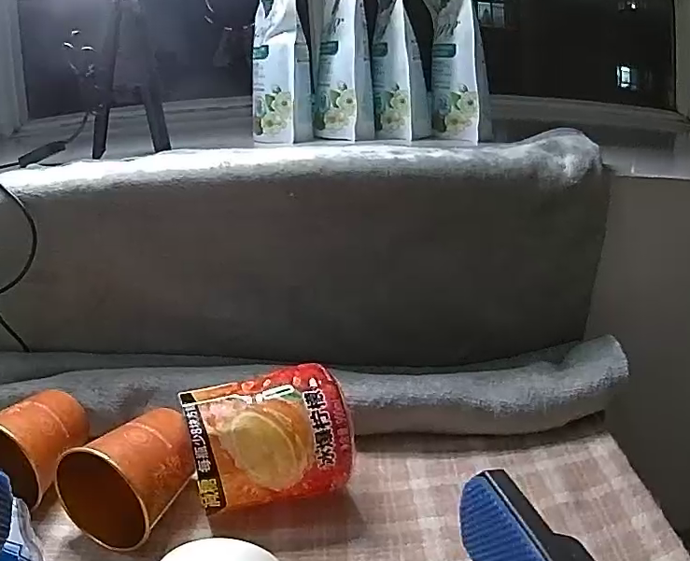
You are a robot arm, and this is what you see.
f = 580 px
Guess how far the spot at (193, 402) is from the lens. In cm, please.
32.5 cm

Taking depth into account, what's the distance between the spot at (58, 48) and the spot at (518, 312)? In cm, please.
110.0 cm

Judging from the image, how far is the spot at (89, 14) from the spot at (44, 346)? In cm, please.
92.6 cm

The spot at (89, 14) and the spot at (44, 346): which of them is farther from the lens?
The spot at (89, 14)

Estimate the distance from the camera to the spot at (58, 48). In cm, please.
106.5 cm

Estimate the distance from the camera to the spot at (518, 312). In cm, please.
46.1 cm

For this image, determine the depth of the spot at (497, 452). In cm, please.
40.0 cm

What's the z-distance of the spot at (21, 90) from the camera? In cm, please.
106.5 cm

